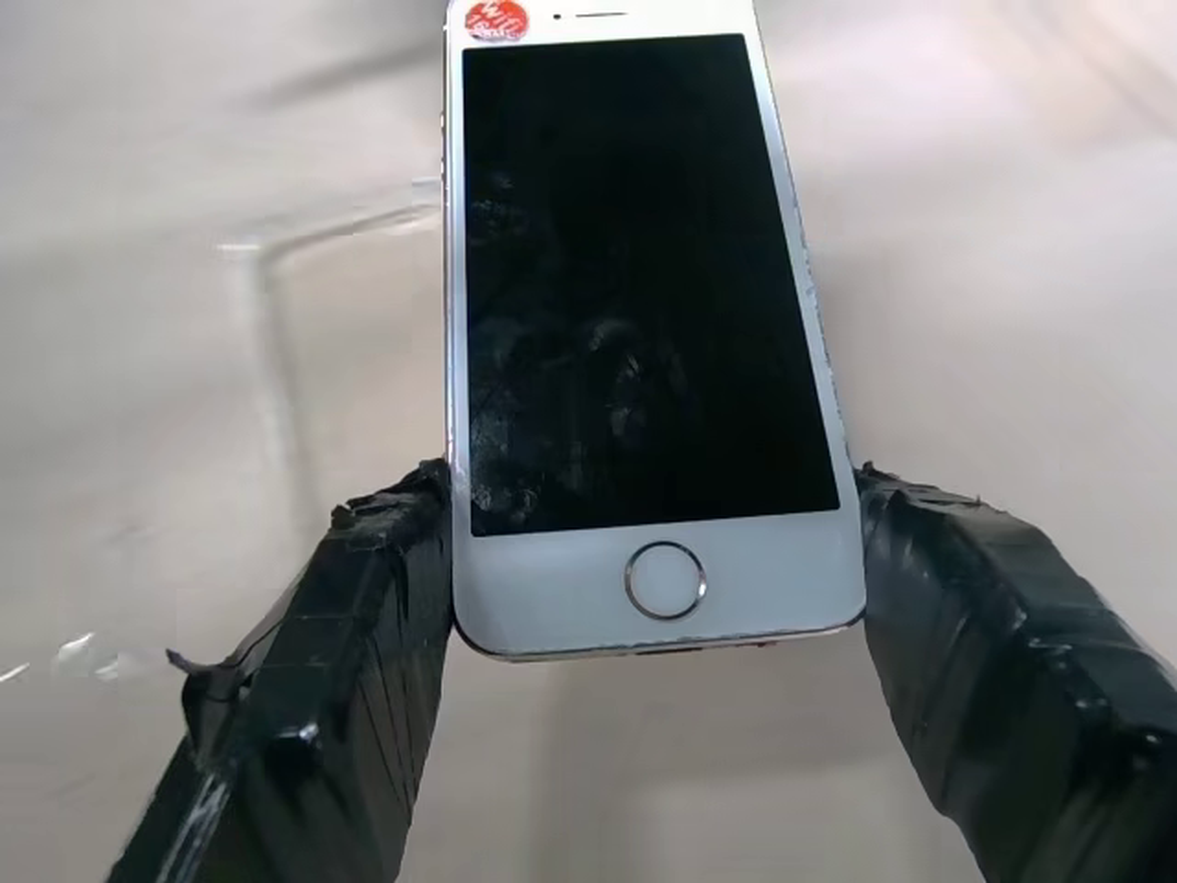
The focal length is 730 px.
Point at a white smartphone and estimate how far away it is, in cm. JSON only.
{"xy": [655, 497], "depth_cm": 9.5}
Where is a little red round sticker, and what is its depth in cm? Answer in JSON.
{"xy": [497, 28], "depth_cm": 12.4}
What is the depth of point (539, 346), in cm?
10.3
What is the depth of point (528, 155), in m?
0.115
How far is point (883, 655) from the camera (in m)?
0.088
